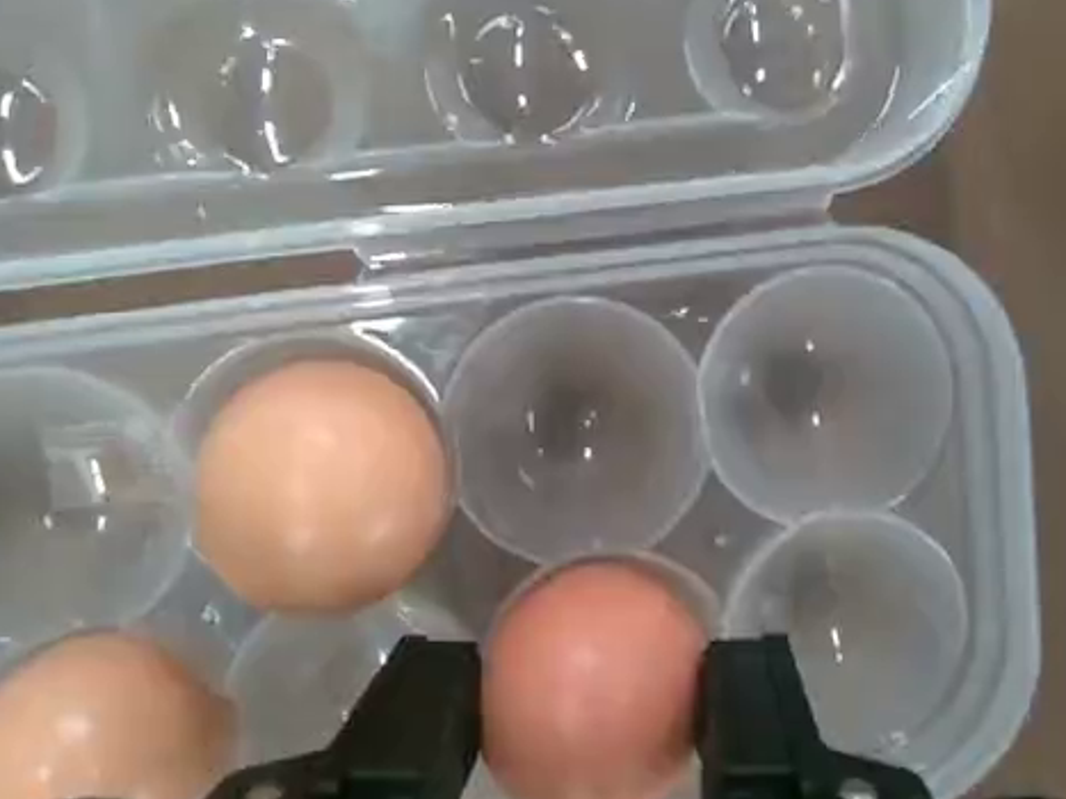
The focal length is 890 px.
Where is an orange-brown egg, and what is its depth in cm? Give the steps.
Location: (590, 676)
Endpoints: (485, 679), (691, 706)
Span in the image = √((691 - 485)² + (706 - 679)²) = 208 px
Physical span ≈ 3.1 cm
Depth = focal length × physical span / span in the image = 890 × 3.1 / 208 = 13.3 cm
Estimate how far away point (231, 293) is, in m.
0.15
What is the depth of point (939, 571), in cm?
17.2
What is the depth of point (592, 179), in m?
0.16
